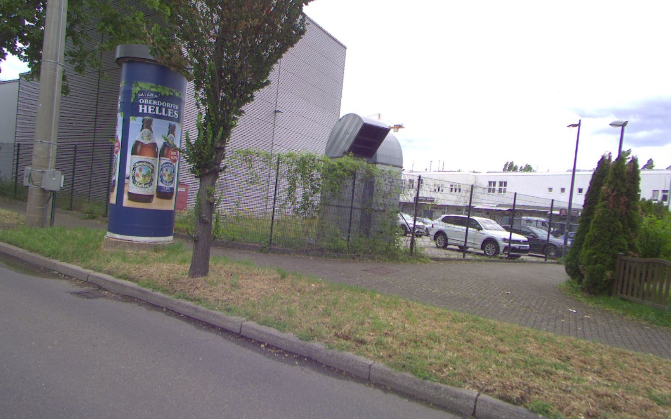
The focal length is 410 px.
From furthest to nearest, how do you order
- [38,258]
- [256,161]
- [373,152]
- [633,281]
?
[373,152] → [256,161] → [633,281] → [38,258]

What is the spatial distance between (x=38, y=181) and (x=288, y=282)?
7.71 meters

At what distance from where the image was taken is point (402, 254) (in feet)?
42.8

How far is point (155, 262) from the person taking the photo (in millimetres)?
7699

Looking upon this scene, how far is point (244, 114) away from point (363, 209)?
5.98m

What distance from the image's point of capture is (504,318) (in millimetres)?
6842

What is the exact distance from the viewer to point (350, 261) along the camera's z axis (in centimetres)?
1140

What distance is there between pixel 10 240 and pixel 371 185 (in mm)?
9032

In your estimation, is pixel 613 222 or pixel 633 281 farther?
pixel 613 222

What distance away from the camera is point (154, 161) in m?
8.59

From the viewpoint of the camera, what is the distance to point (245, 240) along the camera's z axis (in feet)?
38.6

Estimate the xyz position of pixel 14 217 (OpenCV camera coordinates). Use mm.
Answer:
(-10192, 261, 12702)

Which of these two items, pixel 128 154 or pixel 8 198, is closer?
pixel 128 154

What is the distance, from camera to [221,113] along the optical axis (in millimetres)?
6457

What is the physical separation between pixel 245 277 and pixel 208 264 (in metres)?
0.85

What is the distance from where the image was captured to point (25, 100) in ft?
80.5

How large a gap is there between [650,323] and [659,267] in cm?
144

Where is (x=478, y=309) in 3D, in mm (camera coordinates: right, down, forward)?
(2582, 1743, 7346)

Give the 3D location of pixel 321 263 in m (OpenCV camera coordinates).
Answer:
(-0.36, 1.36, 10.61)

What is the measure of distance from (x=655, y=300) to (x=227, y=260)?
885 centimetres

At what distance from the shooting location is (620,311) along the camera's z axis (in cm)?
842

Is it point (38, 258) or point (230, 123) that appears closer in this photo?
point (230, 123)

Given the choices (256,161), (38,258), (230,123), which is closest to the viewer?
(230,123)
